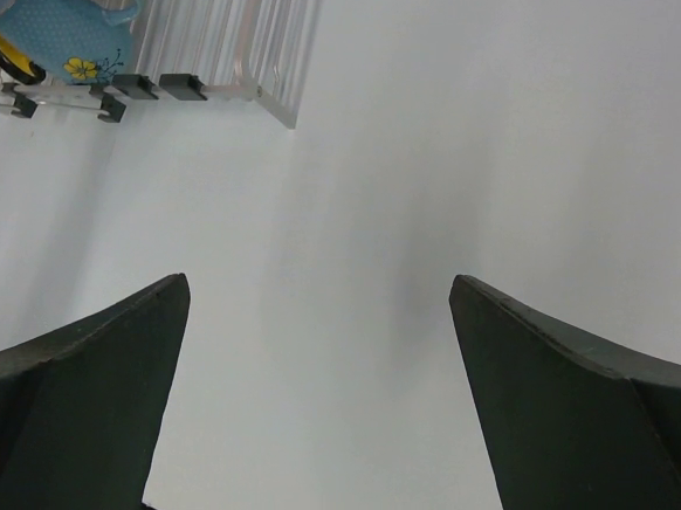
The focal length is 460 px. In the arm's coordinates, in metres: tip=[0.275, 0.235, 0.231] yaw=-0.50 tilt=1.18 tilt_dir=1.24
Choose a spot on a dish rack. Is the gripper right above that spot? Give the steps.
Dish rack: pixel (225, 26)
Spot straight below the gripper: (436, 322)
Gap right in the picture ≈ -0.187 m
Gap up in the picture ≈ 0.302 m
Picture right, in the arm's axes = (cos(yaw), sin(yaw)) = (cos(-0.50), sin(-0.50)) = (0.878, -0.479)
Picture up, in the arm's axes = (-sin(yaw), cos(yaw)) = (0.479, 0.878)
Move = gap right × picture right + gap up × picture up = -0.187 × (0.878, -0.479) + 0.302 × (0.479, 0.878) = (-0.020, 0.355) m
New position = tip + move = (0.275, 0.235) + (-0.020, 0.355) = (0.255, 0.590) m
Distance to move = √((-0.020)² + 0.355²) = 0.356 m
Lined up (within 0.02 m)? 0.356 ≥ 0.02, so no
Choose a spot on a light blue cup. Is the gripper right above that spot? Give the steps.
Light blue cup: pixel (78, 40)
Spot straight below the gripper: (436, 322)
Gap right in the picture ≈ -0.278 m
Gap up in the picture ≈ 0.252 m
Picture right, in the arm's axes = (cos(yaw), sin(yaw)) = (cos(-0.50), sin(-0.50)) = (0.878, -0.479)
Picture up, in the arm's axes = (-sin(yaw), cos(yaw)) = (0.479, 0.878)
Move = gap right × picture right + gap up × picture up = -0.278 × (0.878, -0.479) + 0.252 × (0.479, 0.878) = (-0.123, 0.354) m
New position = tip + move = (0.275, 0.235) + (-0.123, 0.354) = (0.152, 0.589) m
Distance to move = √((-0.123)² + 0.354²) = 0.375 m
Lined up (within 0.02 m)? 0.375 ≥ 0.02, so no
